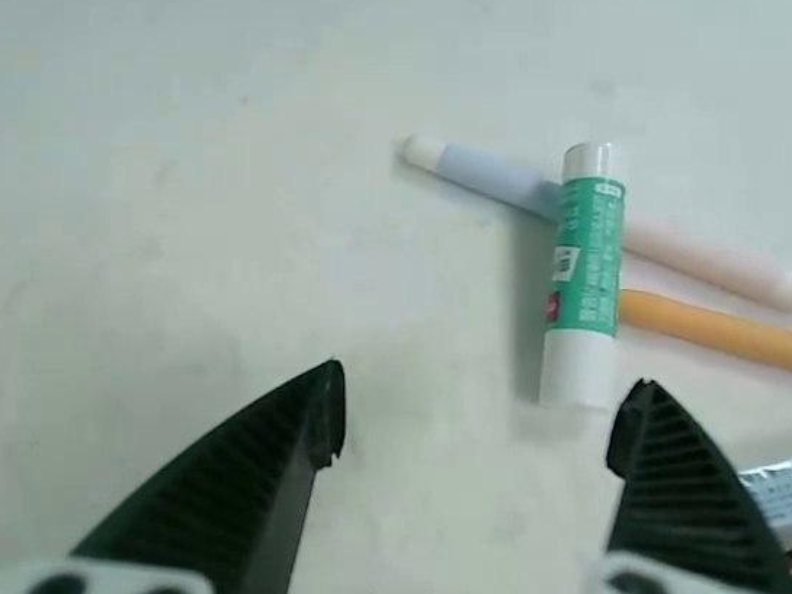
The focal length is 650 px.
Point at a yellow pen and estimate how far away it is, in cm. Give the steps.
Location: (730, 333)
Edges: (721, 351), (730, 315)
Size in pixels = sqrt((730 - 721)^2 + (351 - 315)^2) = 37 px
Physical size: about 1.2 cm
Depth = focal length * physical size / size in pixels = 650 * 1.2 / 37 = 21.1 cm
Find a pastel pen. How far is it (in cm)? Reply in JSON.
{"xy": [483, 180], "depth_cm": 23.5}
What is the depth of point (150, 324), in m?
0.217
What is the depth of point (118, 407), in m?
0.204
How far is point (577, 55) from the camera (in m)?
0.272
